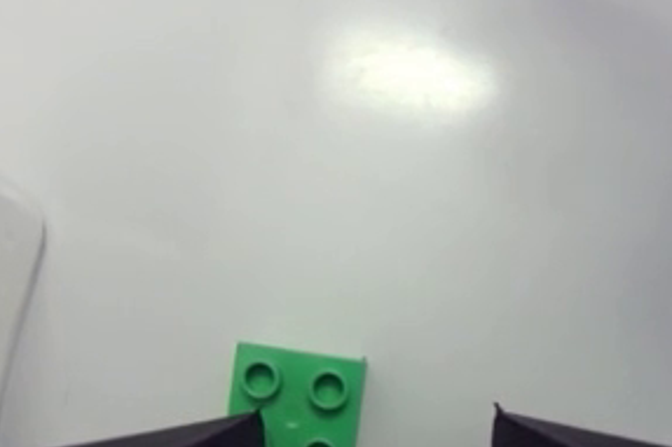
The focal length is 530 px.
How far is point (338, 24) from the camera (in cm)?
15.7
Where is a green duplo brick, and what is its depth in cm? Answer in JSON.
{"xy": [296, 384], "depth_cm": 12.2}
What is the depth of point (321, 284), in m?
0.145
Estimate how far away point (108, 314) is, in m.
0.143
